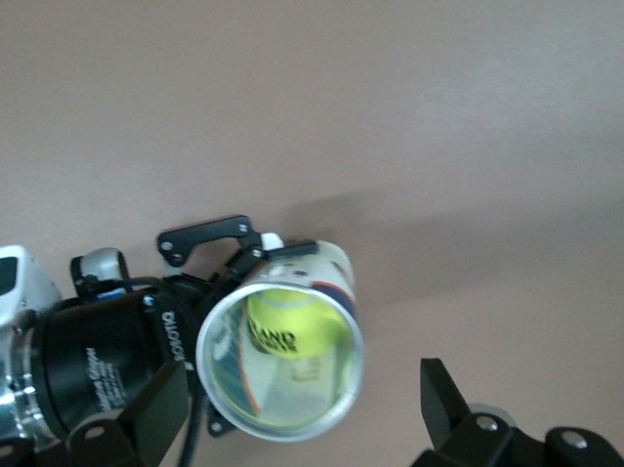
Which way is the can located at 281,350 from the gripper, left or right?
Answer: left
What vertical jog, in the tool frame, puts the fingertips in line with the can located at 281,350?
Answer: 0.9 inches down
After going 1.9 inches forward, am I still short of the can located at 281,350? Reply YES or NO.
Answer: YES
